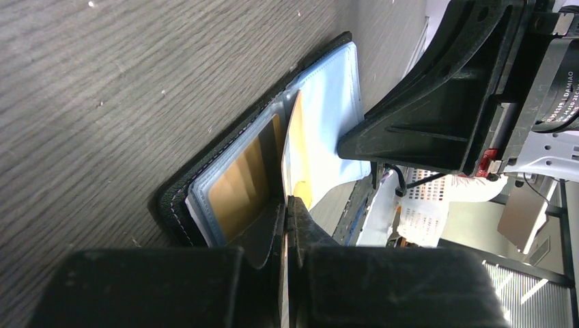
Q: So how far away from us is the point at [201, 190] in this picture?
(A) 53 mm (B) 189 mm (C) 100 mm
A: C
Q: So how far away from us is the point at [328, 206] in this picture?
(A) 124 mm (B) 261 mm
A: B
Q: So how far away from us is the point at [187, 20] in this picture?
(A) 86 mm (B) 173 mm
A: A
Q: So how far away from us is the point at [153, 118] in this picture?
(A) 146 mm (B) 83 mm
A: B
